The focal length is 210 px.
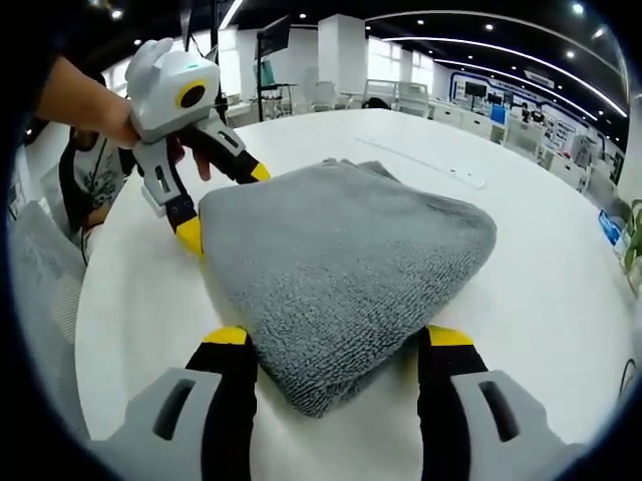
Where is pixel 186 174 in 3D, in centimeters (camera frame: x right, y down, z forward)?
(-30.1, -12.8, 35.6)

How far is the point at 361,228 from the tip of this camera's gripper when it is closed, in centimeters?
6.1

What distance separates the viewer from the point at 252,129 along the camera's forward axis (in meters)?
0.63

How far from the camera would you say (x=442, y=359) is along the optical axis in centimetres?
6.7

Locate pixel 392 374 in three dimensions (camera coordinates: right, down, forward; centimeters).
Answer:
(3.7, 8.3, 10.4)

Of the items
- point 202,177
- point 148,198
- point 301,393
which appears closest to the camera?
point 301,393

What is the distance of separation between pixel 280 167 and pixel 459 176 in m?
0.31

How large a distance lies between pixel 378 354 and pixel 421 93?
3088mm

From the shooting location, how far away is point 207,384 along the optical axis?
0.164 feet

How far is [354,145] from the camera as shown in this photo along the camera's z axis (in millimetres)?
422

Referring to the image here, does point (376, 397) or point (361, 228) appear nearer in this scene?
point (376, 397)

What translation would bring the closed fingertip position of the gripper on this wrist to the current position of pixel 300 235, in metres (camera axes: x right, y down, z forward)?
(-0.031, -0.055, 0.009)

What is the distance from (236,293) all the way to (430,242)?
11.4 centimetres

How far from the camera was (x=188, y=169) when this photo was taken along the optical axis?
38.0cm

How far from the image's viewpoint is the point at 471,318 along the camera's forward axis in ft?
0.41

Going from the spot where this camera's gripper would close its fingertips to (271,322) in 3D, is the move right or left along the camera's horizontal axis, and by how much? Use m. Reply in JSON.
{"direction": "left", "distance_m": 0.038}

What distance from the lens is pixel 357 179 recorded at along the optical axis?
188 millimetres

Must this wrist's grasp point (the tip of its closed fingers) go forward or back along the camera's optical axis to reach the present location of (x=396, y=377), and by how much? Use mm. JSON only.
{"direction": "back", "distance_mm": 26}

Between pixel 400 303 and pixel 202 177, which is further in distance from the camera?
pixel 202 177

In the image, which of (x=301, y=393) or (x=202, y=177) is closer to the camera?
(x=301, y=393)

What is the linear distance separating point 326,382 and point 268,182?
171mm

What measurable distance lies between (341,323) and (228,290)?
0.222 ft

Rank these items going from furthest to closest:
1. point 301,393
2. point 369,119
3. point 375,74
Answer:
point 375,74
point 369,119
point 301,393

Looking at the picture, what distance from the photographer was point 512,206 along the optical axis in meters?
0.25

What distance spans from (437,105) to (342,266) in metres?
2.87

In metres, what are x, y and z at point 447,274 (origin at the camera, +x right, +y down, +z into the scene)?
(0.059, 0.019, 0.095)

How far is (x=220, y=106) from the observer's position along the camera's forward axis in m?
0.69
